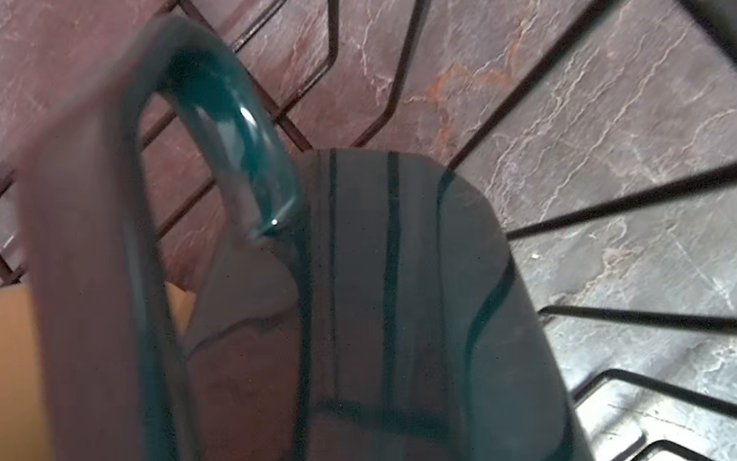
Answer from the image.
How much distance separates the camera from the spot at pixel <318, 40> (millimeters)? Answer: roughly 171 mm
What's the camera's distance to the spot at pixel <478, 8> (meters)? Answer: roughly 0.165 m
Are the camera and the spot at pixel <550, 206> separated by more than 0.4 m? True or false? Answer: false
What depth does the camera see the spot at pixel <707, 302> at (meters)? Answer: roughly 0.162 m
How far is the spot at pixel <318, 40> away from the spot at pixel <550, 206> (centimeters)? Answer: roughly 10.2 cm
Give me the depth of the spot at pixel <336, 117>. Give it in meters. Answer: roughly 0.171 m
